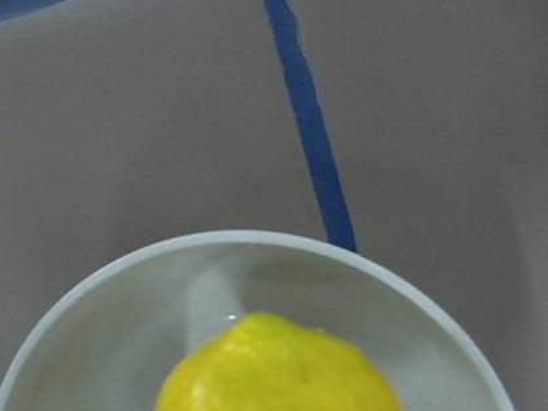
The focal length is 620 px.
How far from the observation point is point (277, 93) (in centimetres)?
23.2

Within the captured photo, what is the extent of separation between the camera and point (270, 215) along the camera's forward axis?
9.21 inches

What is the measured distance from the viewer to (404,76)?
0.229 m

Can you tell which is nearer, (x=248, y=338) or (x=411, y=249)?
(x=248, y=338)

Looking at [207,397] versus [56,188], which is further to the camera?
[56,188]

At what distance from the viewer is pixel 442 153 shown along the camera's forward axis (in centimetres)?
22.9

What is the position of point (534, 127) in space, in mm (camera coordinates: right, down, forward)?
(92, -27, 227)

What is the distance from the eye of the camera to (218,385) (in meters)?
0.148

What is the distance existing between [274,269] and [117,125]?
82mm

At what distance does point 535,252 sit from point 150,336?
14.3 cm

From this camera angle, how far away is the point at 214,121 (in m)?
0.234

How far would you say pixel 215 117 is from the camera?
0.768 feet

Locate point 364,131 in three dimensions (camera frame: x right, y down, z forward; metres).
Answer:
(0.033, -0.027, 0.231)

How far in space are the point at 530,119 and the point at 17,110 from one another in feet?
0.630

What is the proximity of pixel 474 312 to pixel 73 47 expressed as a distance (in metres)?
0.181

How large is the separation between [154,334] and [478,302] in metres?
0.120

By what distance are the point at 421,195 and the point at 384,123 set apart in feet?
0.097

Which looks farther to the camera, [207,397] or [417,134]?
[417,134]

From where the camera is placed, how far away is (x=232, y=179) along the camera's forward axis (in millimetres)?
234

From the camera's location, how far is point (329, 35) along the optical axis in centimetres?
23.0

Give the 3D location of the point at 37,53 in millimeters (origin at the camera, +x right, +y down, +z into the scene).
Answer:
(-92, -59, 238)
